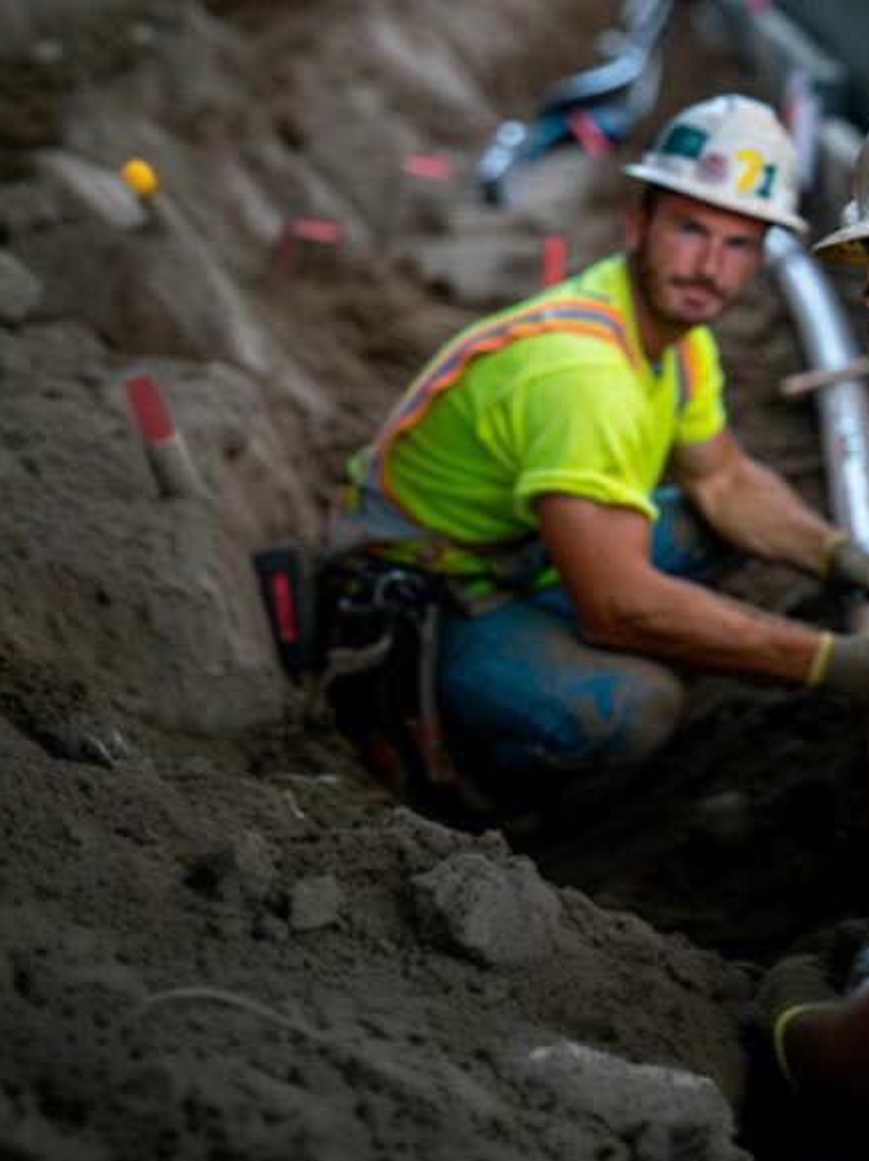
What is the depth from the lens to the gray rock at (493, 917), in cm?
285.7
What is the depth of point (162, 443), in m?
4.637
